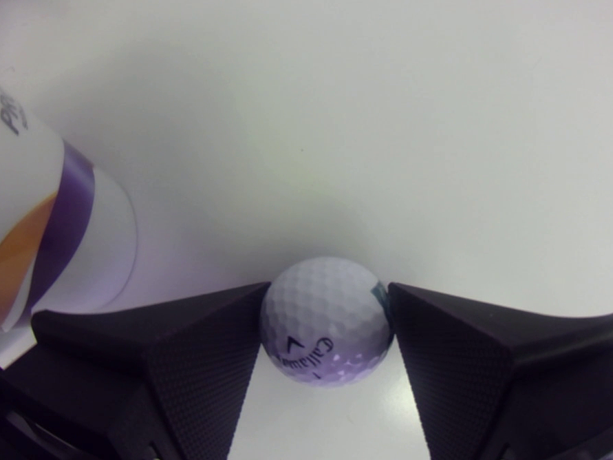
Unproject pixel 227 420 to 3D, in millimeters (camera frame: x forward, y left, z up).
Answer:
(89, 27, -63)

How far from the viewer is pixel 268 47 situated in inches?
5.38

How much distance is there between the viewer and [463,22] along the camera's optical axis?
139mm

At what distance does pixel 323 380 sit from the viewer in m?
0.104

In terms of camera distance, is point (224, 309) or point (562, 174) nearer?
point (224, 309)

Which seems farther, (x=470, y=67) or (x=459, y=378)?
(x=470, y=67)

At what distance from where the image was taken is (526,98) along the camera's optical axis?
0.132m

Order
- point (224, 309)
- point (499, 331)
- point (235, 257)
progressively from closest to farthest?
point (499, 331) < point (224, 309) < point (235, 257)

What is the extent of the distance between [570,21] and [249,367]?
322 millimetres

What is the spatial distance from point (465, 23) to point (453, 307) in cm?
16.4

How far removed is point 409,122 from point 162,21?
15.3 cm

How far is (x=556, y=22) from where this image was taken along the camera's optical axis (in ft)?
0.464

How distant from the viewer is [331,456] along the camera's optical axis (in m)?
0.113

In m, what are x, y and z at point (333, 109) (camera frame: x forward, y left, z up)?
(0.131, -0.011, 0.053)

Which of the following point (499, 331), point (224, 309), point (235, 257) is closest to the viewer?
point (499, 331)

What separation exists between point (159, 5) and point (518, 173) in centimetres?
22.8

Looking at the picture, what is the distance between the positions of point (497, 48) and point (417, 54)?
57 mm

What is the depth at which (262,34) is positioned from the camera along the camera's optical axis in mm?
138

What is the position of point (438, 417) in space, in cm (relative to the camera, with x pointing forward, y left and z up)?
(7.6, -3.8, -5.7)

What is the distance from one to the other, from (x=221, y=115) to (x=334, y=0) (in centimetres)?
9.3

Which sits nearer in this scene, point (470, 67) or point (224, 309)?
point (224, 309)

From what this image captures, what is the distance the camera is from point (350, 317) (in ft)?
0.335

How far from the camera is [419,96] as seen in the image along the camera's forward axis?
0.433 feet
